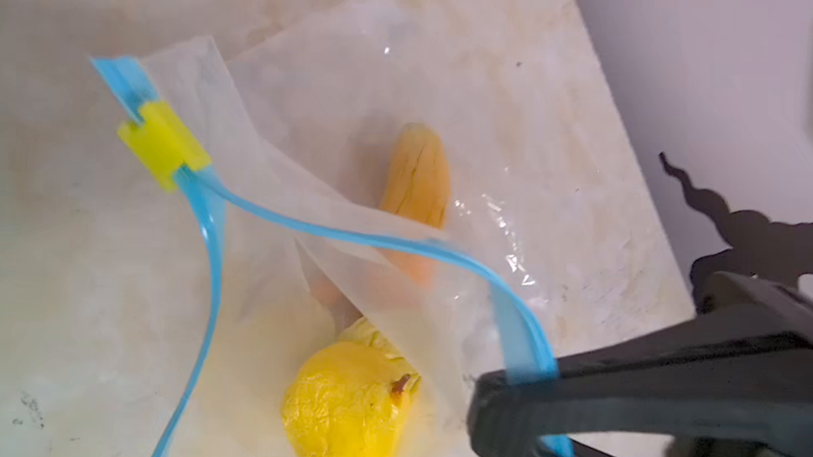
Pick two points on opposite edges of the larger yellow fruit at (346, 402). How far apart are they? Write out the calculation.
Physical size: about 5.2 cm
Opposite edges: (305, 361), (395, 451)
Size in pixels = sqrt((395 - 305)^2 + (451 - 361)^2) = 127 px
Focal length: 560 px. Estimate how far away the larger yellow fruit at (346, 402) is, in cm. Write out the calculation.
Depth = focal length * physical size / size in pixels = 560 * 5.2 / 127 = 22.9 cm
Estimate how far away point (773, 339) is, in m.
0.136
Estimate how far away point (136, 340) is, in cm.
27.2
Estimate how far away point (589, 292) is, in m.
0.484
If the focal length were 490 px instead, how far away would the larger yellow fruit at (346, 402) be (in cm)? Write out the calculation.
Depth = focal length * physical size / size in pixels = 490 * 5.2 / 127 = 20.1 cm
